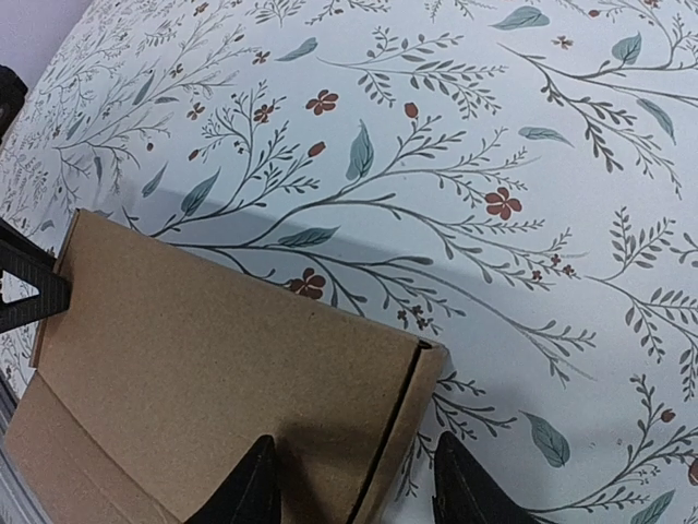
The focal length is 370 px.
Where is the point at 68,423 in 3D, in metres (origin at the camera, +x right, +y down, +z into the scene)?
(-0.128, 0.074, 0.124)

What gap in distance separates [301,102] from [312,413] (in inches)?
6.17

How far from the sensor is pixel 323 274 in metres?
0.16

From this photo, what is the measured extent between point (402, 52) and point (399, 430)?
0.18 metres

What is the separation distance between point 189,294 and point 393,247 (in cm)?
8.1

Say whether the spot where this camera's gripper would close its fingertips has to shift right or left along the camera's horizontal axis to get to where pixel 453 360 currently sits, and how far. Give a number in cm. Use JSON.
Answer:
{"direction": "right", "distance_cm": 3.7}

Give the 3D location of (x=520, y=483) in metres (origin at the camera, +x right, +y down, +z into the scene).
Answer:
(0.063, 0.083, 0.112)

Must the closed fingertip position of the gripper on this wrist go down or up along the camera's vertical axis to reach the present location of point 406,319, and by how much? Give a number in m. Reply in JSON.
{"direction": "up", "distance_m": 0.030}

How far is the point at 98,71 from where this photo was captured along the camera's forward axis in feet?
0.98

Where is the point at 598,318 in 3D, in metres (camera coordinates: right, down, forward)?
(0.093, 0.022, 0.118)

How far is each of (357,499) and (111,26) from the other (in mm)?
525

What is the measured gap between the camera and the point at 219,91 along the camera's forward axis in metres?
0.21

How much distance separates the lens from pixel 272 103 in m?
0.19

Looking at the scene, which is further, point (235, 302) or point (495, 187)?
point (495, 187)

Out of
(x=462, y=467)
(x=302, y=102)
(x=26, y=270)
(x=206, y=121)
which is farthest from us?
(x=206, y=121)

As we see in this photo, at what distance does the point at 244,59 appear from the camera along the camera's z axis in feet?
0.70

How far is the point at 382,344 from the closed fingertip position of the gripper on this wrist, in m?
0.03

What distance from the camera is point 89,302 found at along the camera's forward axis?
5.31 inches

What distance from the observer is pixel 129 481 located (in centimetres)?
10.7

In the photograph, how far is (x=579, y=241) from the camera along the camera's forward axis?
12.7cm

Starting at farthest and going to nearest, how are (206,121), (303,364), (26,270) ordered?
1. (206,121)
2. (26,270)
3. (303,364)

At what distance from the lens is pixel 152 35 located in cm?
27.7

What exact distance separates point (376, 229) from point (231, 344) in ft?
0.25

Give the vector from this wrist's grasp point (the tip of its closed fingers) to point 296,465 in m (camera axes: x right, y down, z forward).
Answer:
(-0.017, 0.005, 0.000)

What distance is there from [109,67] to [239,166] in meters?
0.26

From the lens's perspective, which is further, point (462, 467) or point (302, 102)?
point (302, 102)
